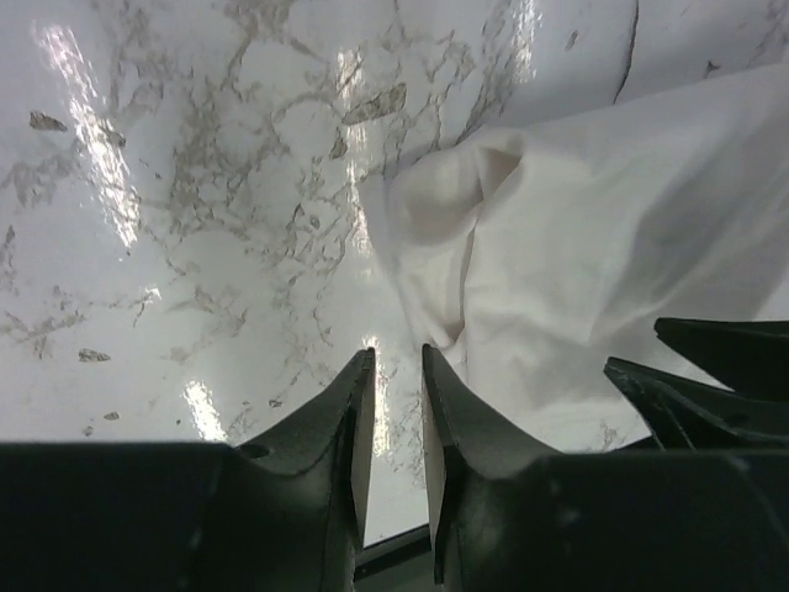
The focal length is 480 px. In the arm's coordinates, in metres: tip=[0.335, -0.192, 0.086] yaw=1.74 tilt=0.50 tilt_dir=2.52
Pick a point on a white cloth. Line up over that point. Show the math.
White cloth: at (549, 237)
Where the gripper would land: (335, 259)
Offset right in the image ~ 0.096 m
Offset up in the image ~ 0.003 m
Image right, in the arm's axes = (cos(yaw), sin(yaw)) = (cos(1.74), sin(1.74)) = (-0.168, 0.986)
Image up, in the arm's axes = (-sin(yaw), cos(yaw)) = (-0.986, -0.168)
Move = offset right * image right + offset up * image up = 0.096 * (-0.168, 0.986) + 0.003 * (-0.986, -0.168) = (-0.019, 0.094) m
Target = tip + move = (0.335, -0.192) + (-0.019, 0.094) = (0.316, -0.098) m
Length of the move = sqrt((-0.019)**2 + 0.094**2) = 0.096 m
Lined up before moving (within 0.02 m)? 0.096 >= 0.02, so no
